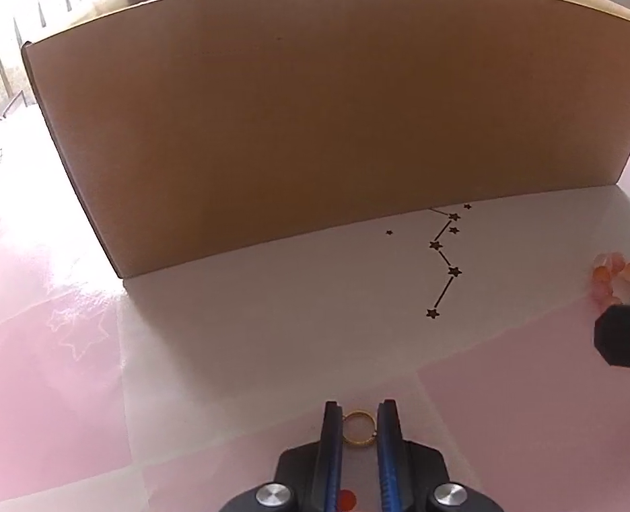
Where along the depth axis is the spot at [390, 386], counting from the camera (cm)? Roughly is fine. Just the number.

13

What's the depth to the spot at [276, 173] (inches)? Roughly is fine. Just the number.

6

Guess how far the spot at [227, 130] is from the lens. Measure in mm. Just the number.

137

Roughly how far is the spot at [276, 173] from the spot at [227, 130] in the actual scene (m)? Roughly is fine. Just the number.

0.03

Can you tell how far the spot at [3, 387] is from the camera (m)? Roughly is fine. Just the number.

0.14

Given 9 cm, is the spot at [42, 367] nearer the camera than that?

No.

